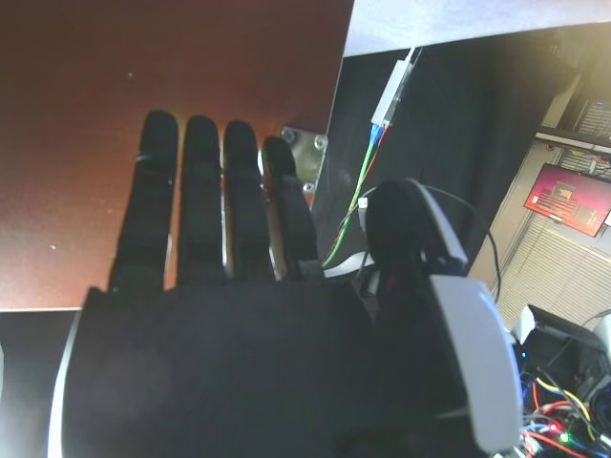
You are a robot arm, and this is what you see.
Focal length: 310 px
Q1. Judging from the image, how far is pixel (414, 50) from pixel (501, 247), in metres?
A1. 3.19 metres

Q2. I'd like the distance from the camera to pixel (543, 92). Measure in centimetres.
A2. 109 centimetres

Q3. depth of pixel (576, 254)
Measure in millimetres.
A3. 2328 millimetres

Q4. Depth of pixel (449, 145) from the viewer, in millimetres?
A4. 970 millimetres

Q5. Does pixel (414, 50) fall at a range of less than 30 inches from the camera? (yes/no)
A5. yes

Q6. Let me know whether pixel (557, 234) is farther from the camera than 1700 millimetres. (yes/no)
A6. yes

